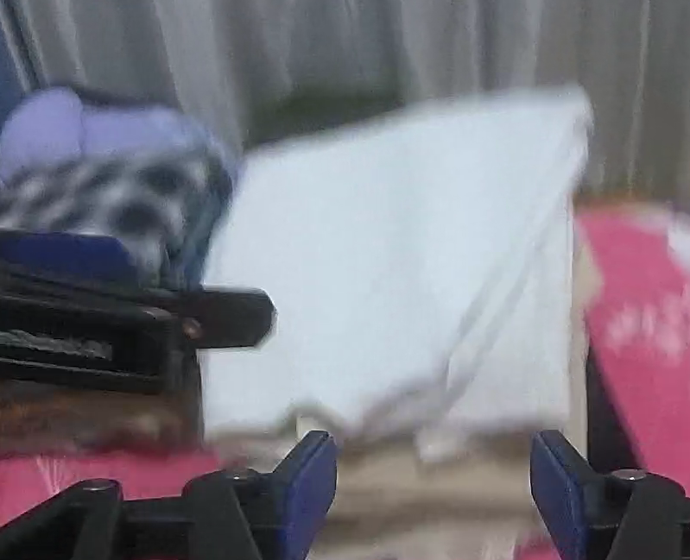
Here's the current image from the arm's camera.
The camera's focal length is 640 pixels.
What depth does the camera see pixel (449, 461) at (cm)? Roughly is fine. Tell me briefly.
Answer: Looks like 35 centimeters.
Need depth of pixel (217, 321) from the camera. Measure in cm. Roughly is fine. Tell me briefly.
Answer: It's about 18 centimeters away.
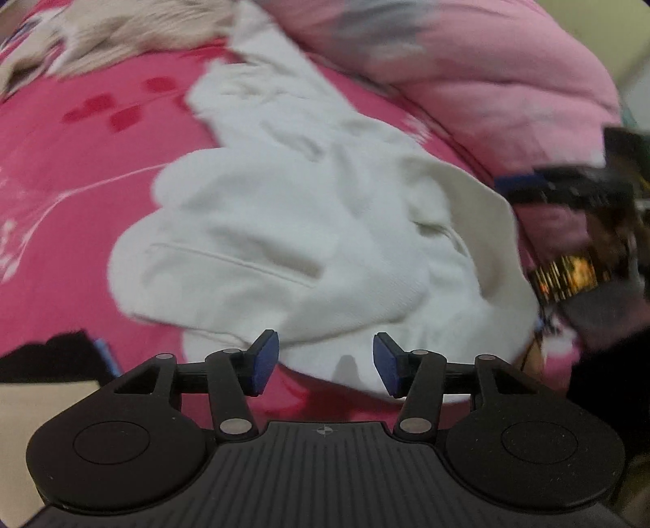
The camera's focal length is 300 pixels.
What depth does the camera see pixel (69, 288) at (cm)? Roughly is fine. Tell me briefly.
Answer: Looks like 18 centimeters.
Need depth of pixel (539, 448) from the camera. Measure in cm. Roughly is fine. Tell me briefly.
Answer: It's about 5 centimeters away.
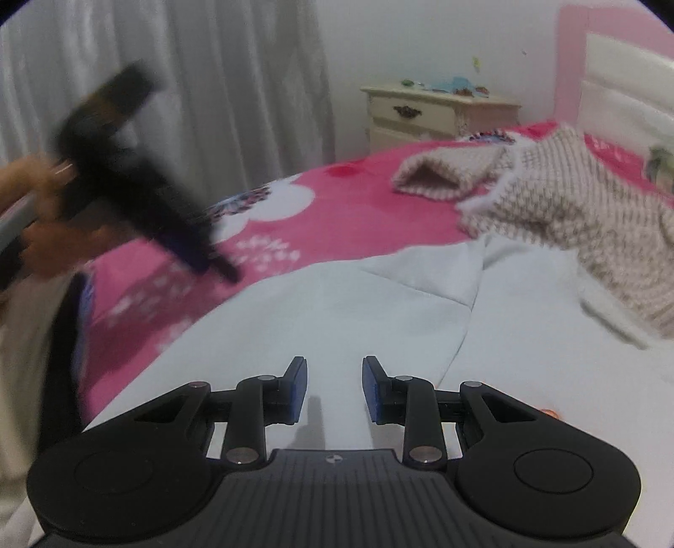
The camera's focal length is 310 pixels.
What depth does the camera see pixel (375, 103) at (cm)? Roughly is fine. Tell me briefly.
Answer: Looks like 113 centimeters.
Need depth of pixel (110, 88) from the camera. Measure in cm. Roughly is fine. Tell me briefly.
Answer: It's about 14 centimeters away.
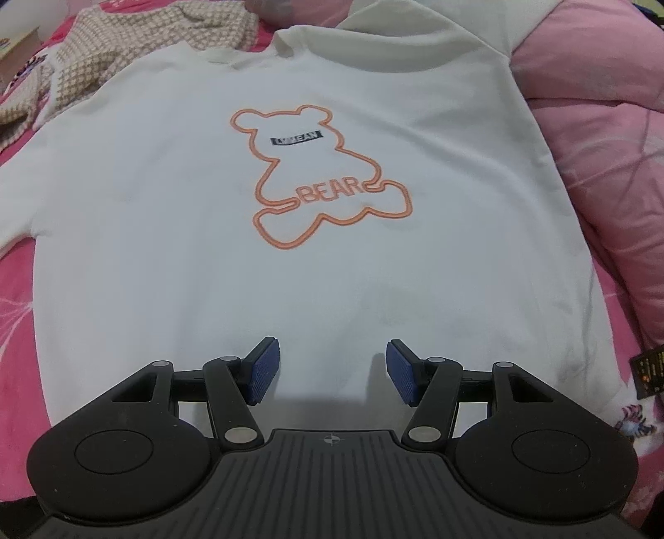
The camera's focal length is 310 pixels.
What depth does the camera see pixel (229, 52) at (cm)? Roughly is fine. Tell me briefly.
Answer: Looks like 32 centimeters.
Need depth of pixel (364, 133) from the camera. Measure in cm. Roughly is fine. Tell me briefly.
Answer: It's about 29 centimeters away.
